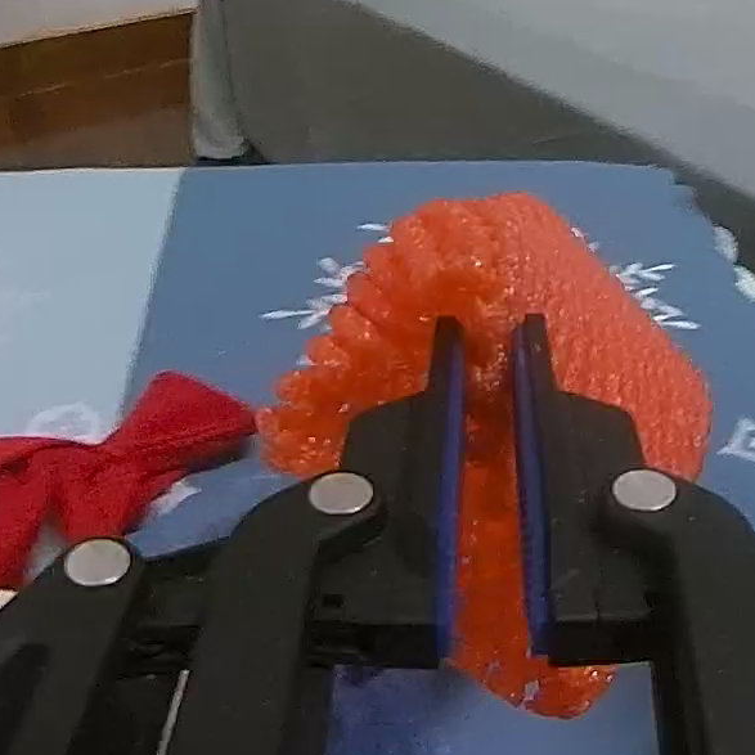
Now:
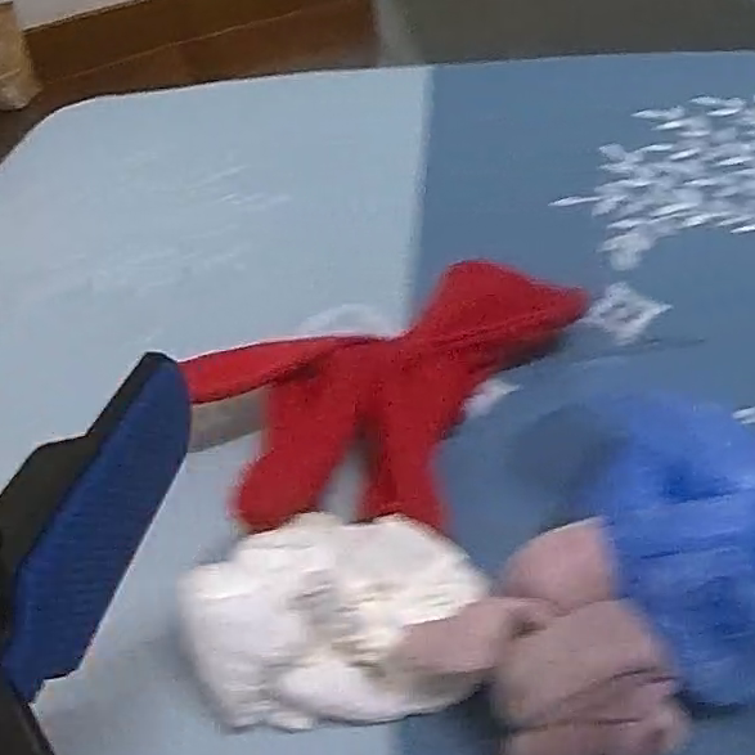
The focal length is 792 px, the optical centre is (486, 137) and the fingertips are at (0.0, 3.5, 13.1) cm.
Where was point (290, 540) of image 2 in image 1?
out of view
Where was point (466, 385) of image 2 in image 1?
[147, 488]
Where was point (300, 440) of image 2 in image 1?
out of view
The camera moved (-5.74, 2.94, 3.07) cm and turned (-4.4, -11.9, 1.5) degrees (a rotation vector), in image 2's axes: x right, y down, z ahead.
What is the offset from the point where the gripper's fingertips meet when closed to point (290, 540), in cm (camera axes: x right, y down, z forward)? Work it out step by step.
Same point in image 1: out of view, so can't triangulate
Depth ≈ 16.4 cm
Right of the camera ≈ -4.6 cm
Down from the camera ≈ 9.4 cm
From the fingertips = (right, down, depth) − fingertips = (-4.6, 9.4, 16.4) − (0.0, 3.5, 13.1) = (-4.6, 5.9, 3.3) cm
Would the fingertips close on that exact spot? no
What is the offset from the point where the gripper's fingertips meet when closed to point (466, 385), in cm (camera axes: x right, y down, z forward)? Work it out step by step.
Same point in image 1: (147, 488)
Lens distortion: too large to triangulate
Depth ≈ 24.2 cm
Right of the camera ≈ -0.7 cm
Down from the camera ≈ 7.8 cm
From the fingertips = (right, down, depth) − fingertips = (-0.7, 7.8, 24.2) − (0.0, 3.5, 13.1) = (-0.7, 4.3, 11.1) cm
Would the fingertips close on that exact spot? no
